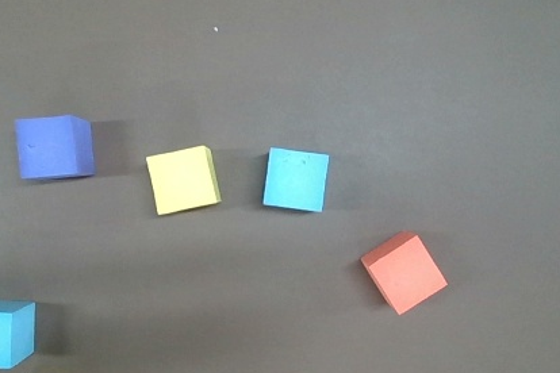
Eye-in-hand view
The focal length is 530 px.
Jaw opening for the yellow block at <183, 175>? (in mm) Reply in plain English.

The estimated width of the yellow block at <183, 175> is 64 millimeters.

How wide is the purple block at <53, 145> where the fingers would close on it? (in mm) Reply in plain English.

The purple block at <53, 145> measures 74 millimeters across.

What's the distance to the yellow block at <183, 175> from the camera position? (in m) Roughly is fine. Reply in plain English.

From the viewpoint of this photo, the yellow block at <183, 175> is 0.53 meters away.

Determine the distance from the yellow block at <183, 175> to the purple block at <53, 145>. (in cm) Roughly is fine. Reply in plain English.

A straight line from the yellow block at <183, 175> to the purple block at <53, 145> would be 13 centimeters long.

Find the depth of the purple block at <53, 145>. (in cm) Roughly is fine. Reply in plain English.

The distance between the lens and the purple block at <53, 145> is 53 centimeters.

